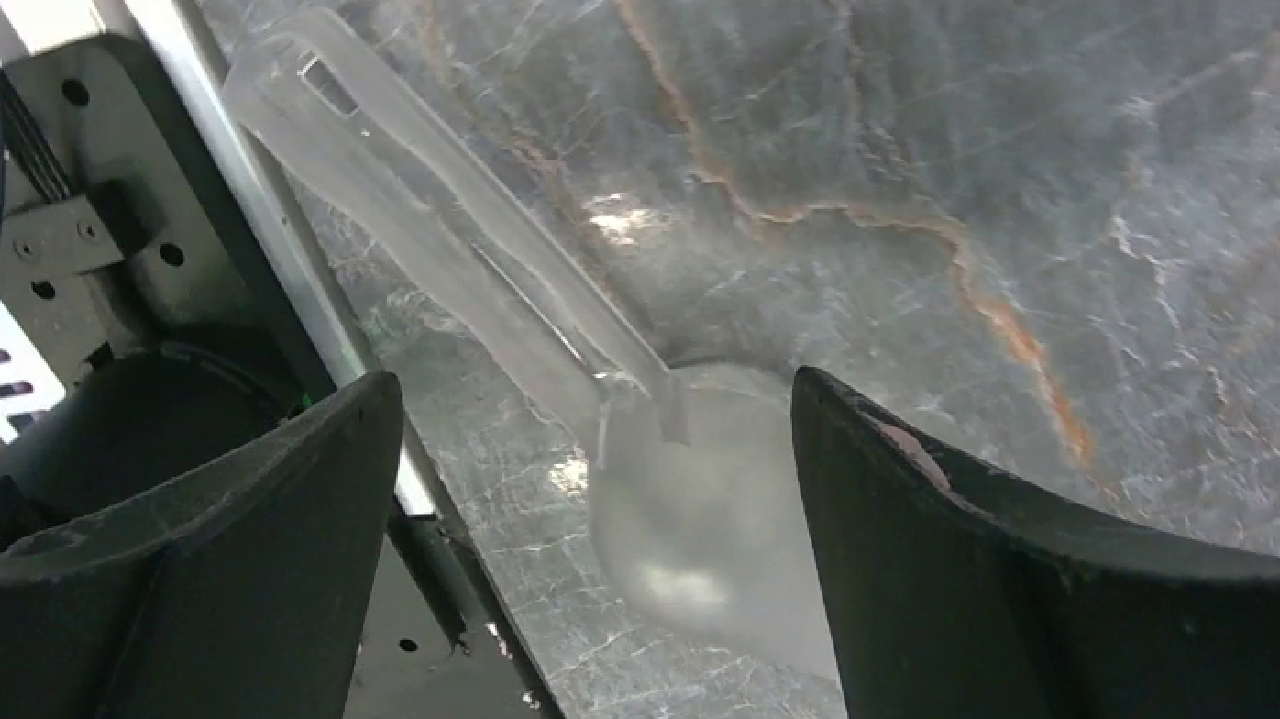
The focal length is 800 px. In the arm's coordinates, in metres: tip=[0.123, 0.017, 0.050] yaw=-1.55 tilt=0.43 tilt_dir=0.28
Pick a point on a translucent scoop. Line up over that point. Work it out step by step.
Translucent scoop: pixel (694, 486)
Spot straight below the gripper: (613, 287)
Error right in the picture ≈ 0.022 m
Error up in the picture ≈ -0.049 m
Picture right, in the arm's axes = (cos(yaw), sin(yaw)) = (cos(-1.55), sin(-1.55)) = (0.021, -1.000)
Picture up, in the arm's axes = (-sin(yaw), cos(yaw)) = (1.000, 0.021)
Move = error right * picture right + error up * picture up = 0.022 * (0.021, -1.000) + (-0.049) * (1.000, 0.021) = (-0.049, -0.023) m
Goal = tip + move = (0.123, 0.017) + (-0.049, -0.023) = (0.074, -0.006) m
Distance to move = sqrt((-0.049)^2 + (-0.023)^2) = 0.054 m
Lined up before the move (within 0.02 m)? 0.054 >= 0.02, so no
